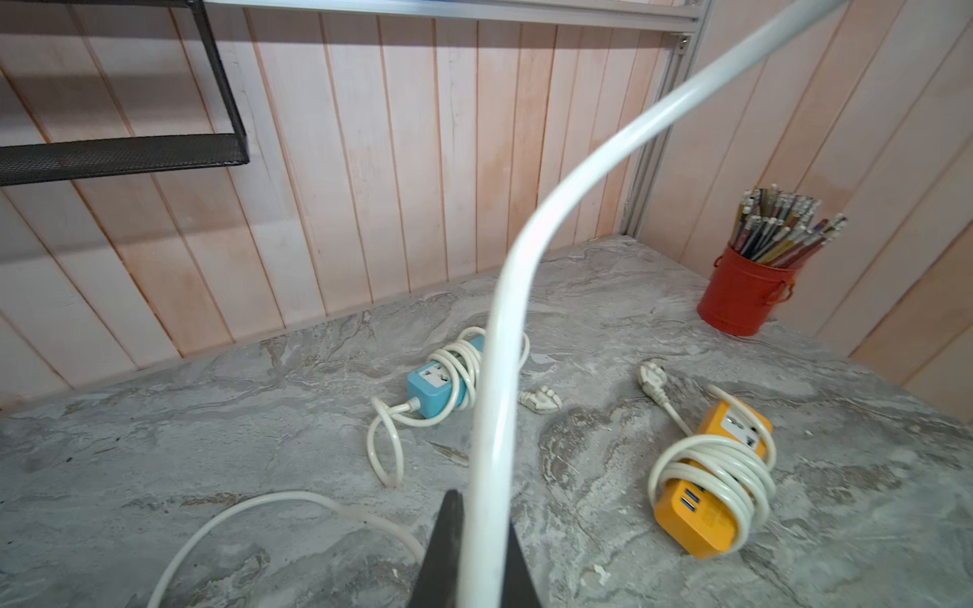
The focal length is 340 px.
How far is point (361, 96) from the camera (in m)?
0.436
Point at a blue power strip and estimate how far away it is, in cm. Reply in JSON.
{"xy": [431, 385], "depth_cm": 36.3}
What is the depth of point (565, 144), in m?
0.631
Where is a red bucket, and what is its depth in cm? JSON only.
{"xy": [748, 288], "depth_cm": 49.2}
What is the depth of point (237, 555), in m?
0.293
